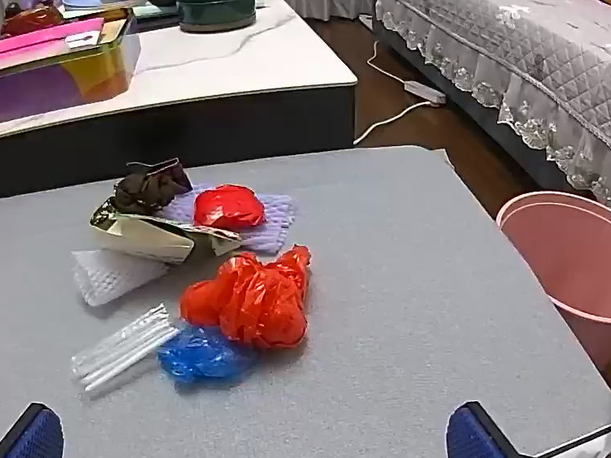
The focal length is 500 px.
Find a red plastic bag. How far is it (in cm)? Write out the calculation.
Position in the image: (253, 300)
Edges: (185, 291), (302, 297)
Size in the image = √((302 − 185)² + (297 − 291)²) = 117 px
True size ≈ 9.3 cm
Depth = focal length × true size ÷ size in the image = 500 × 9.3 ÷ 117 = 39.7 cm
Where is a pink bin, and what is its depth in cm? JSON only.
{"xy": [601, 271], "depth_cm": 60.6}
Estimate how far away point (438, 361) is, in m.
0.39
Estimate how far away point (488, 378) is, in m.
0.37
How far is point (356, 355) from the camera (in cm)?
40.1
